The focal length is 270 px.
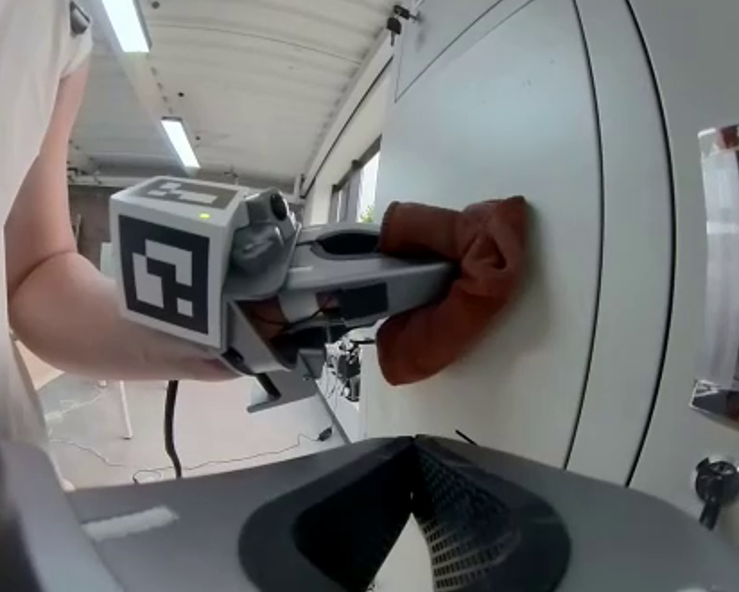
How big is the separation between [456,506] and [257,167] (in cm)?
479.4

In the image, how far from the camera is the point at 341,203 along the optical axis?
380.7cm

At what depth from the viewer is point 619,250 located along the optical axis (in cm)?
7.9

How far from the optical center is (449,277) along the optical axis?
0.15m

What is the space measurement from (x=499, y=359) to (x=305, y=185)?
4.80m

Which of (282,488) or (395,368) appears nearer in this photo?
(282,488)

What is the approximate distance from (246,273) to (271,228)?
3.3 centimetres

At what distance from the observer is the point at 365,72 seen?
5.669 ft

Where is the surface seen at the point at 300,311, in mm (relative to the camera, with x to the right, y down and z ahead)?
(-38, 8, 147)

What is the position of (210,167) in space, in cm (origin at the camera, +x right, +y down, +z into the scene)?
(-242.1, -190.5, 369.4)

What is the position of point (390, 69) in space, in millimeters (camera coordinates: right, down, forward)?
(90, -1600, 1603)

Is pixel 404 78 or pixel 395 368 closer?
pixel 395 368

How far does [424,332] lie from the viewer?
160mm

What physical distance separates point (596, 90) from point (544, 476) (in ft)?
0.54

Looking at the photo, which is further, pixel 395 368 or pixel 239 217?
pixel 395 368

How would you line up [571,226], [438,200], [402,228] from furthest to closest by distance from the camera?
[438,200] > [402,228] > [571,226]

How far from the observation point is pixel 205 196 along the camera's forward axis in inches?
5.19

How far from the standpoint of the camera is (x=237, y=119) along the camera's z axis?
264.7cm

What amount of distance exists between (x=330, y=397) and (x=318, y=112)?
9.713ft

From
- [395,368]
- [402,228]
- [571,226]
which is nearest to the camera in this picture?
[571,226]

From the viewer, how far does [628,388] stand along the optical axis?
0.232 ft

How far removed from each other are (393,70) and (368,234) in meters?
0.32

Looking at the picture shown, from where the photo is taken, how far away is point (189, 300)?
0.12 metres
